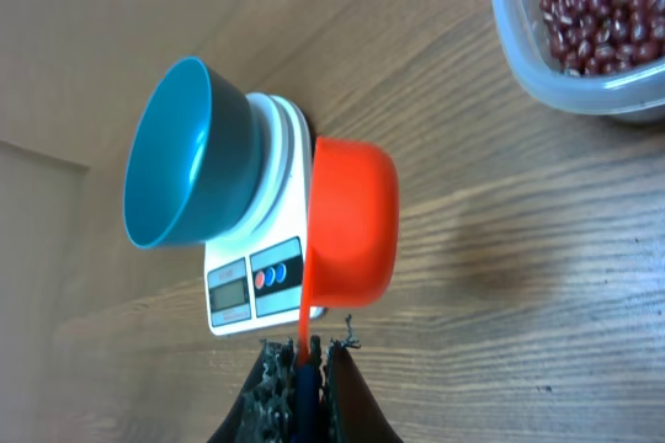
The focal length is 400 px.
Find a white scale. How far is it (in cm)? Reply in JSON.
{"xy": [255, 254], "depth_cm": 34.8}
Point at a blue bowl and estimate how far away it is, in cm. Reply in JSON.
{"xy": [170, 195], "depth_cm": 40.7}
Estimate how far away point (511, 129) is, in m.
0.229
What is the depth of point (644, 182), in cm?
17.9
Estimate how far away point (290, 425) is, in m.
0.061
